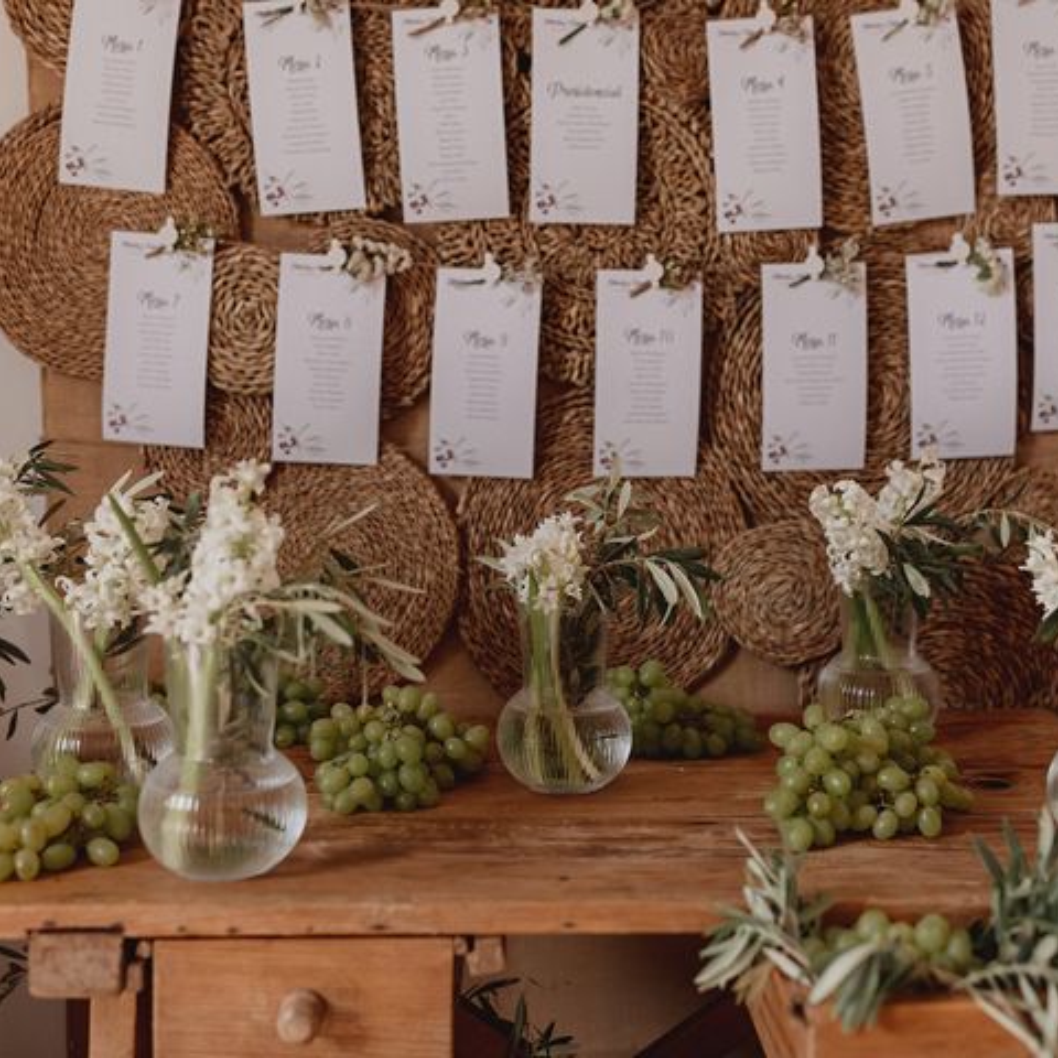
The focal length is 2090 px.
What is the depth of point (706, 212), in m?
2.045
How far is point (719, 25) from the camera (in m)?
2.028
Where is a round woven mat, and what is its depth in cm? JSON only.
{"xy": [329, 501], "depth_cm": 203.8}
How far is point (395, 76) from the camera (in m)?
2.017
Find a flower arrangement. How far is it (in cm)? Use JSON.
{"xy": [49, 565], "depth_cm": 174.8}
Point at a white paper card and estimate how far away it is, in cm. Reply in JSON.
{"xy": [583, 120], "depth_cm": 202.5}
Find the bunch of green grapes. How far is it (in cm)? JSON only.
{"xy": [862, 776], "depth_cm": 173.5}
